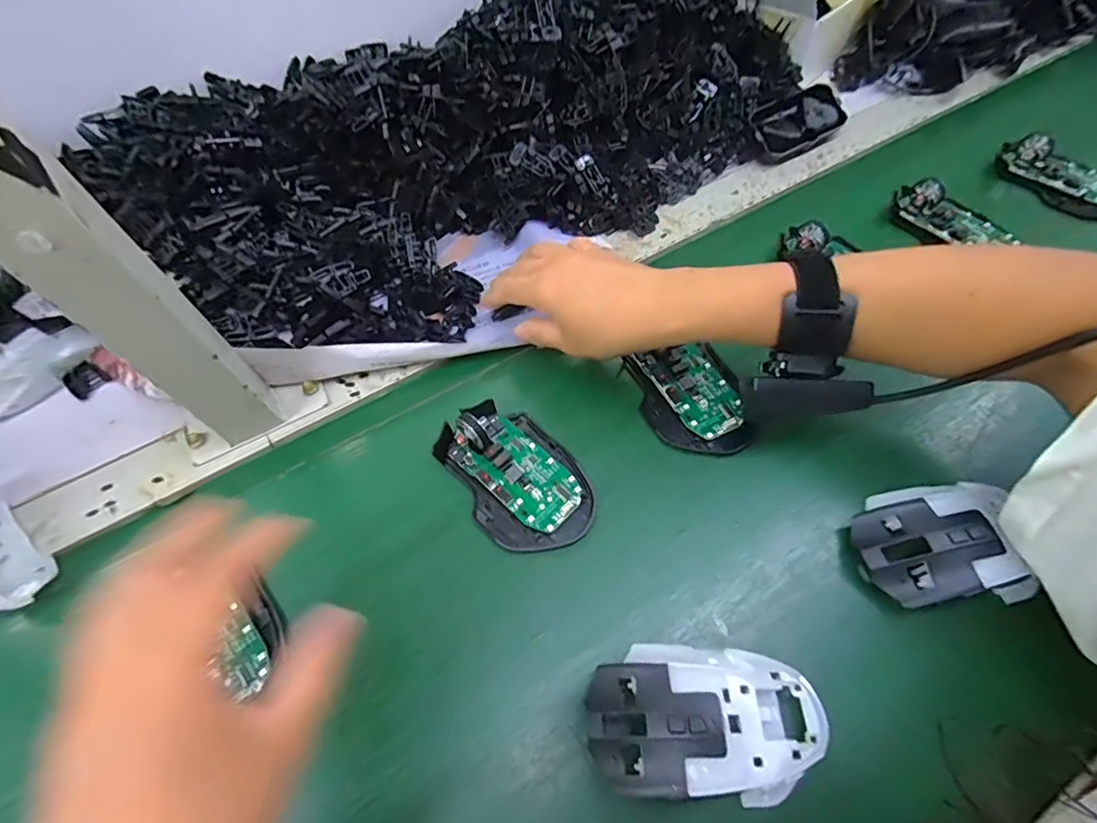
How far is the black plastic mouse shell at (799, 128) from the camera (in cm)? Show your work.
Endpoints: (757, 153), (845, 111)
Actual size ≈ 9.8 cm
Size in the image = √((845 - 757)² + (153 - 111)²) = 98 px
Focal length ≈ 500 px
Depth = focal length · actual size / size in the image = 500 · 9.8 / 98 = 50.0 cm
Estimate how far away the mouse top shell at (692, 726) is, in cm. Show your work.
Endpoints: (585, 712), (831, 735)
Actual size ≈ 12.0 cm
Size in the image = √((831 - 585)² + (735 - 712)²) = 247 px
Depth = focal length · actual size / size in the image = 500 · 12.0 / 247 = 24.3 cm
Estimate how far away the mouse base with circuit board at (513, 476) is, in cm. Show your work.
Endpoints: (470, 407), (564, 547)
Actual size ≈ 10.9 cm
Size in the image = √((564 - 470)² + (547 - 407)²) = 169 px
Depth = focal length · actual size / size in the image = 500 · 10.9 / 169 = 32.2 cm
